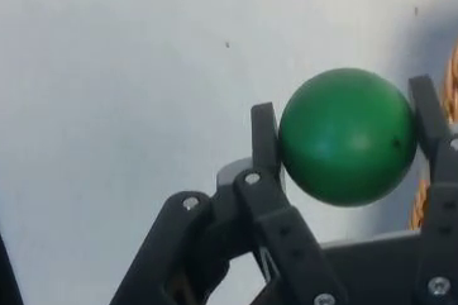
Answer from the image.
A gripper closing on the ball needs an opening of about 0.036 metres.
